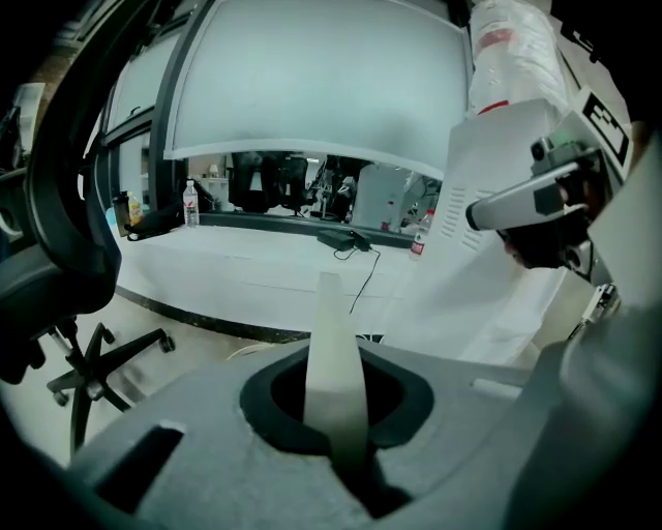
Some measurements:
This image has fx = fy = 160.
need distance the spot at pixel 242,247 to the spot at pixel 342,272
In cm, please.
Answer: Roughly 35 centimetres in a straight line.
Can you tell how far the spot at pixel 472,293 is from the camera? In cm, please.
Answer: Around 24 centimetres.
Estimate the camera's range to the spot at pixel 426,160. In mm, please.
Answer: Its depth is about 640 millimetres.
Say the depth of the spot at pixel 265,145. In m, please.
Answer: Roughly 0.59 metres.
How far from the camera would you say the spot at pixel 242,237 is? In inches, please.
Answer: The depth is 23 inches.
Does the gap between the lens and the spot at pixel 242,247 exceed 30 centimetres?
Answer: Yes
